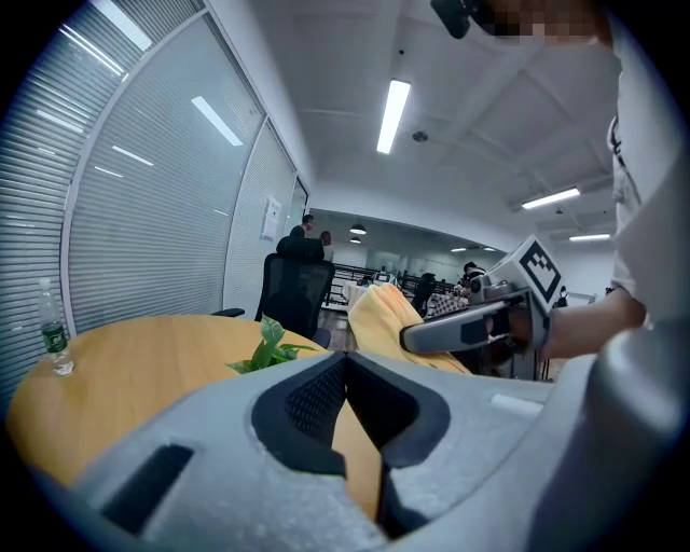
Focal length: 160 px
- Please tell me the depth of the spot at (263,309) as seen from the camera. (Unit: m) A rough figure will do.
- About 1.06 m from the camera.
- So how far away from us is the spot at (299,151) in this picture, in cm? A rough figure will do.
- It's 209 cm away.
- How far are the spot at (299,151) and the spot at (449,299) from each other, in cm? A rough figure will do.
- approx 354 cm
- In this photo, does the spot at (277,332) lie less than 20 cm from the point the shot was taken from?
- no
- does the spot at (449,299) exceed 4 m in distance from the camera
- no
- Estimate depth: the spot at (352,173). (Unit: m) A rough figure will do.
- 3.20 m from the camera.
